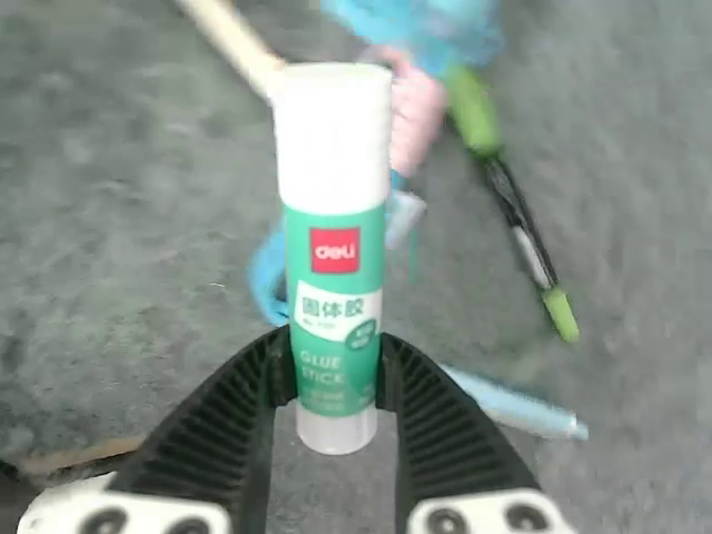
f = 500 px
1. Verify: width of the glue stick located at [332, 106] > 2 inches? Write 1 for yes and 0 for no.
0
